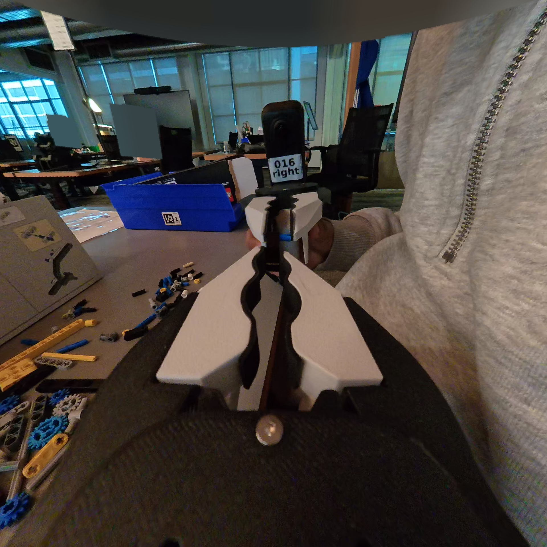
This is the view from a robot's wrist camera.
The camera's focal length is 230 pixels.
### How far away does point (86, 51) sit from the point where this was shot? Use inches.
It's roughly 196.3 in from the lens.

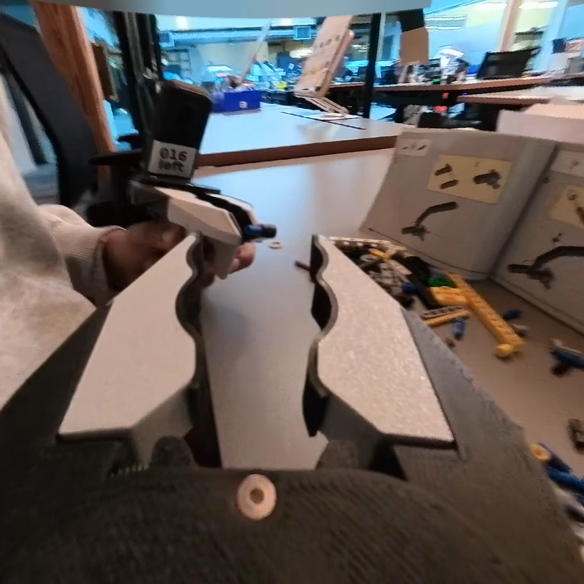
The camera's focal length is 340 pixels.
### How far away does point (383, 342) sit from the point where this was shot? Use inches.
It's roughly 3.4 in from the lens.

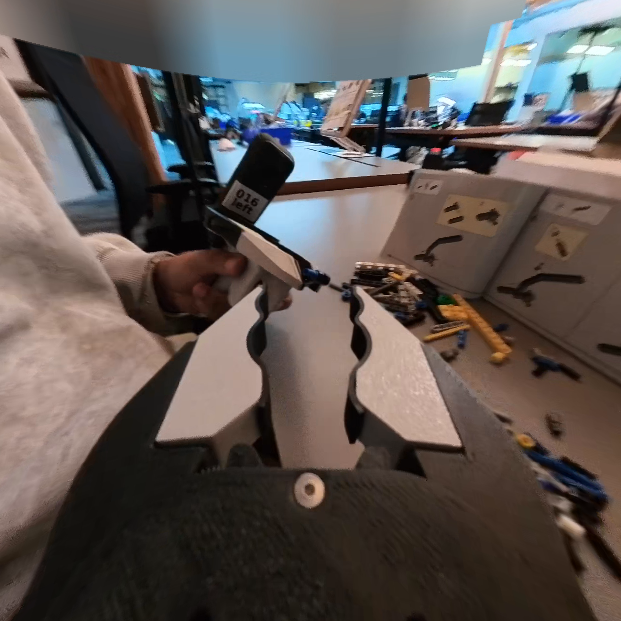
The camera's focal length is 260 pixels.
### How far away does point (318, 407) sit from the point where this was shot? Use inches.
It's roughly 8.1 in from the lens.

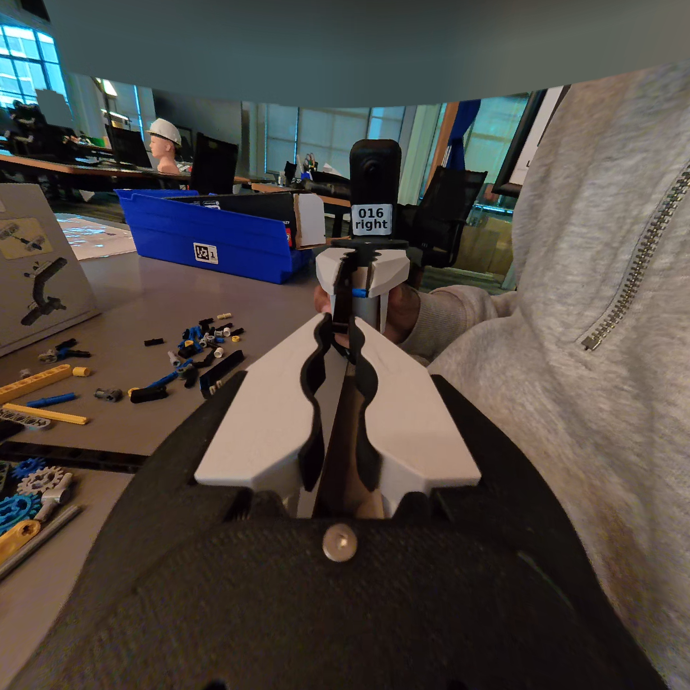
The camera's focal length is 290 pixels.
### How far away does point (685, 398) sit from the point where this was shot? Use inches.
It's roughly 3.4 in from the lens.

